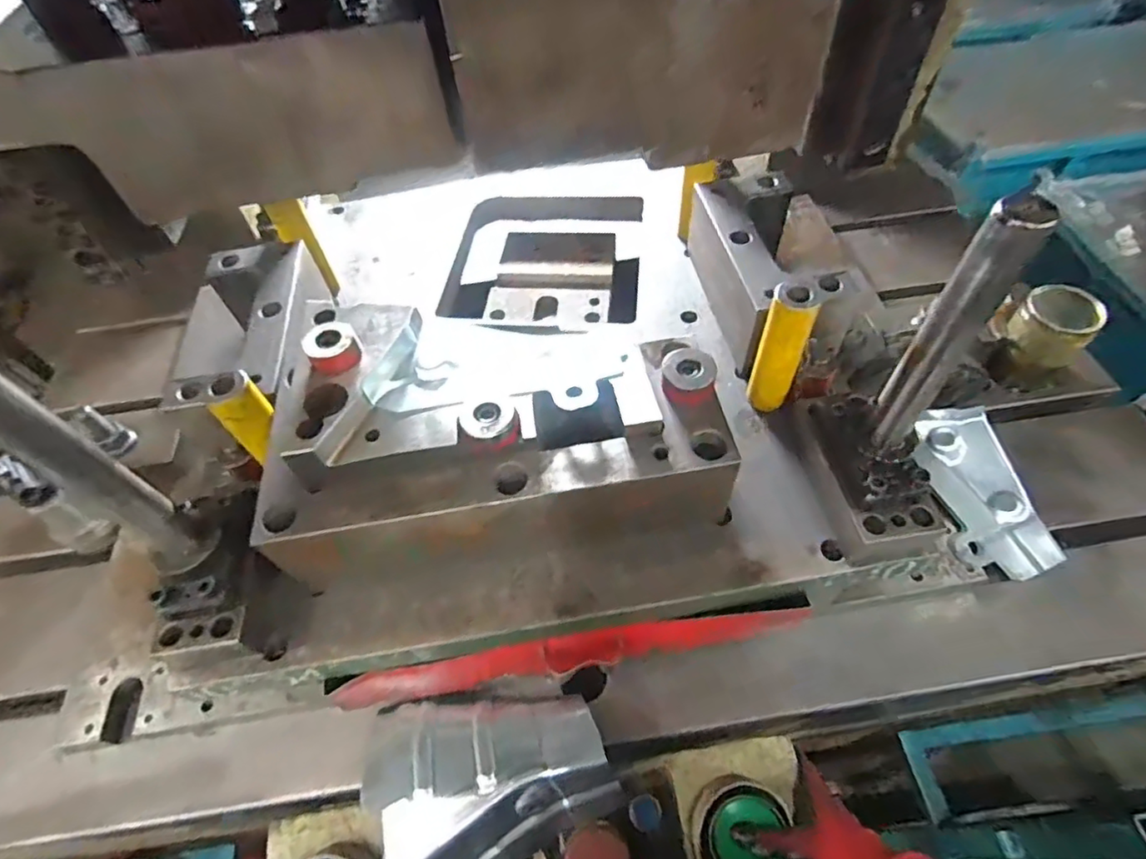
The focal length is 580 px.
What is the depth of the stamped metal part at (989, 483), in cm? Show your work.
Opposite edges: (929, 410), (1025, 580)
Physical size ≈ 21.2 cm
Apparent size = √((1025 - 929)² + (580 - 410)²) = 195 px
Distance from the camera = focal length × physical size / apparent size = 580 × 21.2 / 195 = 63.1 cm
